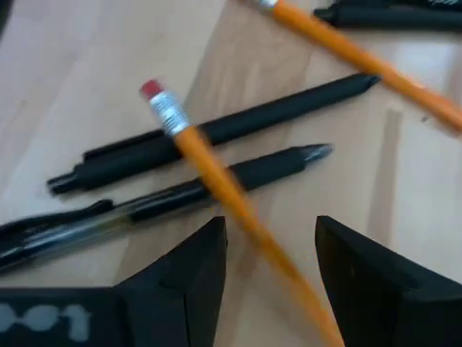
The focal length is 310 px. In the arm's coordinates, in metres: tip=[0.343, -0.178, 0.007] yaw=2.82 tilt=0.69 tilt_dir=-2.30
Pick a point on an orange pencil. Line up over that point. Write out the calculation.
Orange pencil: at (223, 188)
Where the gripper would land: (264, 233)
Offset right in the image ≈ -0.017 m
Offset up in the image ≈ 0.015 m
Image right, in the arm's axes = (cos(yaw), sin(yaw)) = (cos(2.82), sin(2.82)) = (-0.949, 0.316)
Image up, in the arm's axes = (-sin(yaw), cos(yaw)) = (-0.316, -0.949)
Move = offset right * image right + offset up * image up = -0.017 * (-0.949, 0.316) + 0.015 * (-0.316, -0.949) = (0.011, -0.020) m
New position = tip + move = (0.343, -0.178) + (0.011, -0.020) = (0.354, -0.198) m
Distance to move = sqrt(0.011^2 + (-0.020)^2) = 0.023 m
Already lined up (within 0.02 m)? 0.023 >= 0.02, so no
